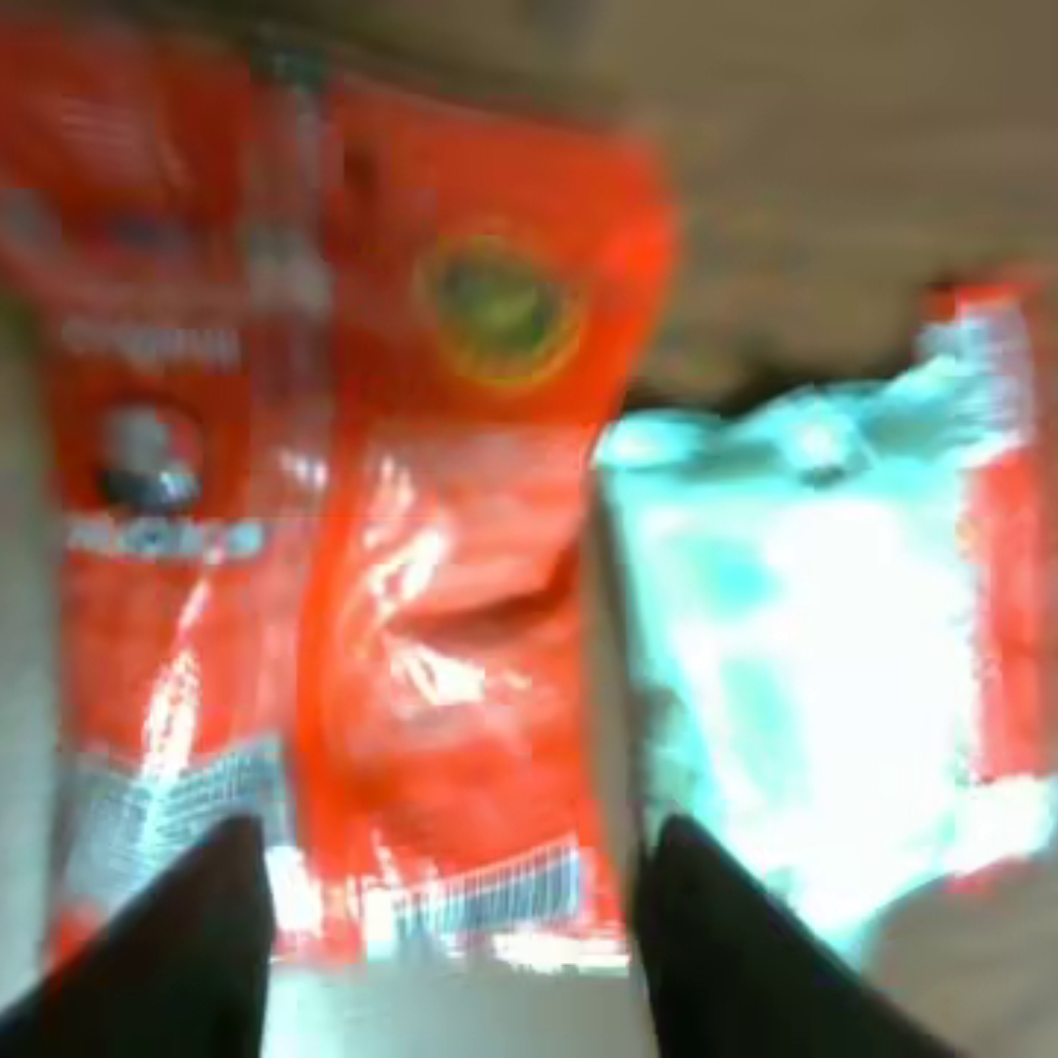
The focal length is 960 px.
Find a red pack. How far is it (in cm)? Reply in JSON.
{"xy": [330, 263], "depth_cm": 15.8}
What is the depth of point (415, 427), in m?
0.16
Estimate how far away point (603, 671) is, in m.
0.21
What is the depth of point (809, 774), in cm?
21.0
